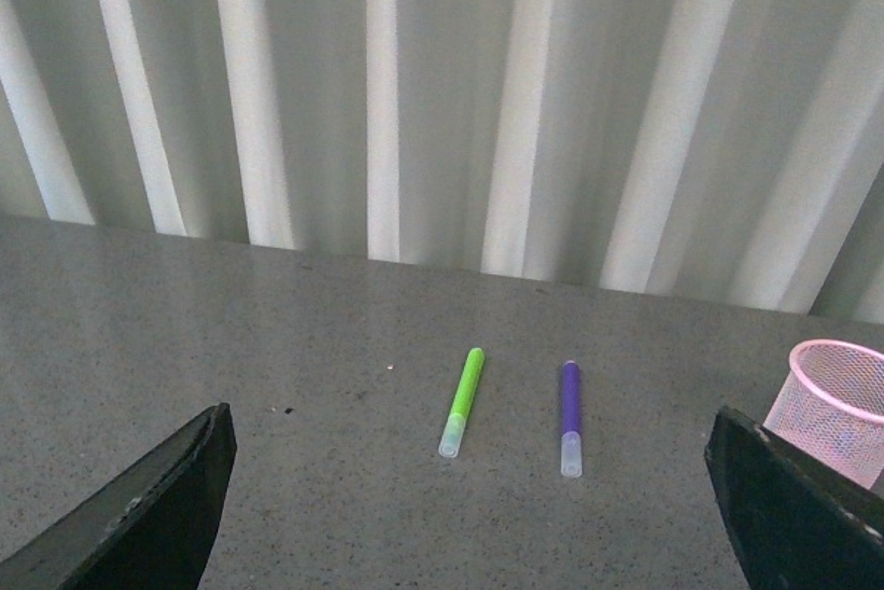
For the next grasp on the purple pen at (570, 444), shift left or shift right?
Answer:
right
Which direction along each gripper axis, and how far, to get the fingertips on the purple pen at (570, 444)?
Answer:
right: 119 mm; down: 261 mm; forward: 274 mm
